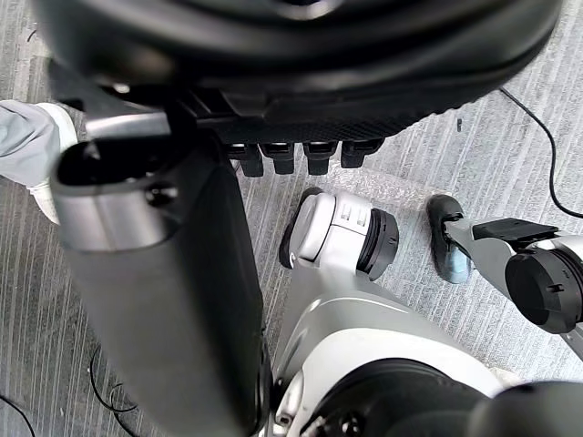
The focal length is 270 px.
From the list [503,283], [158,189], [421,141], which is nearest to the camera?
[158,189]

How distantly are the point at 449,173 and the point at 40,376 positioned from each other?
48.69 inches

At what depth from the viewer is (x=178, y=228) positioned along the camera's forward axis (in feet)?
0.157

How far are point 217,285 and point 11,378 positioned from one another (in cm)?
122.9

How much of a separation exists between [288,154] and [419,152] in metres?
0.564

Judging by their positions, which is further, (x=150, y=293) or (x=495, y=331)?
(x=495, y=331)

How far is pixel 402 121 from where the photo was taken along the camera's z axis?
0.073 m

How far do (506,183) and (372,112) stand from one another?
0.697m

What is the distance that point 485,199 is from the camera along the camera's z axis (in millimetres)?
611

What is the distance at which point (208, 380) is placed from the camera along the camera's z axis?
0.216 feet

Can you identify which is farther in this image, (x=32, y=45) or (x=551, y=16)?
(x=32, y=45)

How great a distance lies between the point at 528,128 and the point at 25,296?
1294mm

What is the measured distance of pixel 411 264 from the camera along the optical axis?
2.113 feet

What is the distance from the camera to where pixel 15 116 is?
52.9 centimetres

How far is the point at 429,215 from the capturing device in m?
0.620

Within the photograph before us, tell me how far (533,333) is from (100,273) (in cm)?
87.5

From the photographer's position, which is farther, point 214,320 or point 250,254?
point 250,254

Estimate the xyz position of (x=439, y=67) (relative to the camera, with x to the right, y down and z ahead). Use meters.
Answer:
(0.026, -0.029, 0.051)

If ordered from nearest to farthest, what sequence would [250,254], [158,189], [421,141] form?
1. [158,189]
2. [250,254]
3. [421,141]

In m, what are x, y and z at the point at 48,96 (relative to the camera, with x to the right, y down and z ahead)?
(-0.567, -0.290, 0.629)

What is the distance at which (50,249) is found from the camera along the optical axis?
699 mm

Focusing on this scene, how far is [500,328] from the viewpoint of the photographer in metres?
0.650

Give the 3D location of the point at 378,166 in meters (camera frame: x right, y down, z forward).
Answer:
(0.181, -0.127, 0.615)
